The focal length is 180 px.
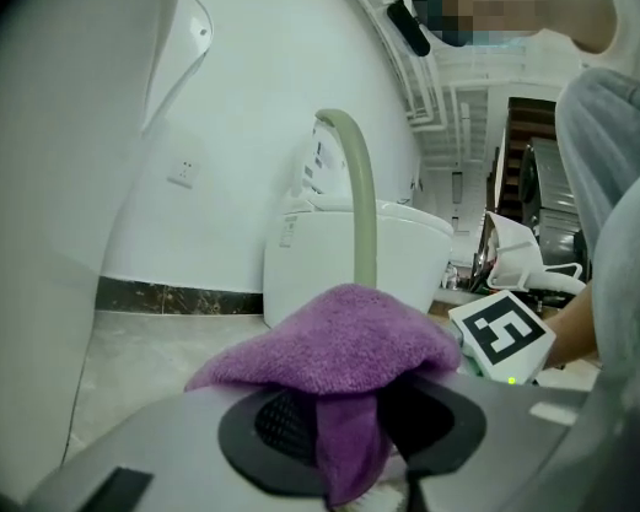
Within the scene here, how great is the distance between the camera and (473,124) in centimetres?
176.1

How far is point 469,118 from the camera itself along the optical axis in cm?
169.7

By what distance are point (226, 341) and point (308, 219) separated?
1.351ft

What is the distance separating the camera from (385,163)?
1.600 metres

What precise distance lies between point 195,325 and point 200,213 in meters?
0.356

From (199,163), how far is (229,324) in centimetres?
54.0

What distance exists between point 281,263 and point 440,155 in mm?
3423

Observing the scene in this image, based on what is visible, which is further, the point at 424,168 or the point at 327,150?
the point at 424,168

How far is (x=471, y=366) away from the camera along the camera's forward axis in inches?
4.08

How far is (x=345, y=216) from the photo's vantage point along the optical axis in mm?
477

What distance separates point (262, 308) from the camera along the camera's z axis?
78.0cm

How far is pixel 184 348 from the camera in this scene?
358mm

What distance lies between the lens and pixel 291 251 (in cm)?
55.9

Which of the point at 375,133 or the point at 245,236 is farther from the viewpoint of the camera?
the point at 375,133

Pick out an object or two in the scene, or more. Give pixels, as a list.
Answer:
- purple terry cloth [342,341]

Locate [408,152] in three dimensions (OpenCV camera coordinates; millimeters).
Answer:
(1139, -1397, 2142)

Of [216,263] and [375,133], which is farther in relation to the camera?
[375,133]

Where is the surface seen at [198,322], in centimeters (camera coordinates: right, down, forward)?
(-39.0, 20.3, 52.4)
